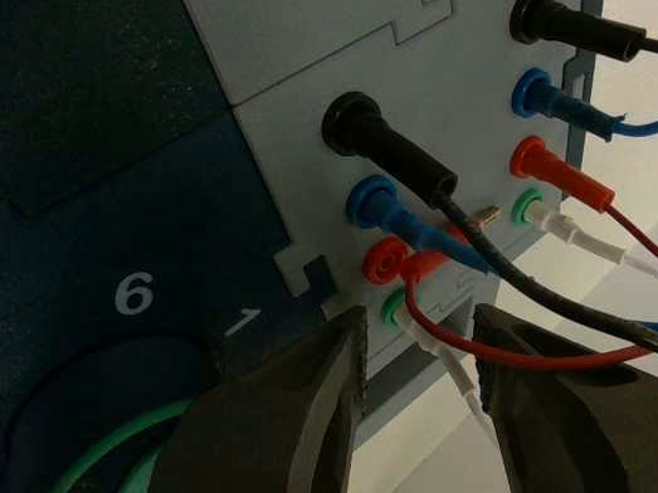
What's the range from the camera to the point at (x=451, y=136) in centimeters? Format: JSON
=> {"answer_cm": 13.5}
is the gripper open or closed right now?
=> it's open, with a clear gap between the two jaws.
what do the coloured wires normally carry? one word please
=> electricity
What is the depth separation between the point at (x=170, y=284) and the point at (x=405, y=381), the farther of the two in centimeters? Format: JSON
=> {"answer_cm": 8.3}
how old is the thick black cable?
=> i can't tell how old the black cable is from the photo.
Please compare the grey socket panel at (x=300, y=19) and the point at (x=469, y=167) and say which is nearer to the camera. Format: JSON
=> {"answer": "grey socket panel at (x=300, y=19)"}
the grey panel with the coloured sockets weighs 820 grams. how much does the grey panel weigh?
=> the grey panel weighs 820 grams.
